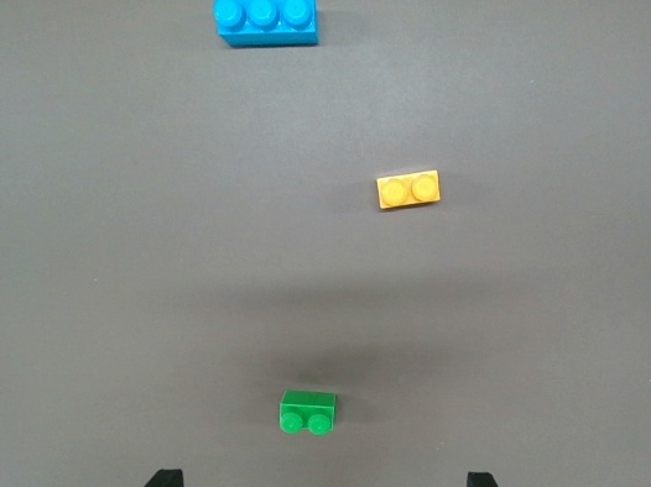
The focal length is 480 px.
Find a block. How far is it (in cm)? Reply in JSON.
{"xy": [245, 21], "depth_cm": 45.3}
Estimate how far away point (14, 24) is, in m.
0.486
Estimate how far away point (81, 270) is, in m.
0.551
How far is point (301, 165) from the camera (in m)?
0.522
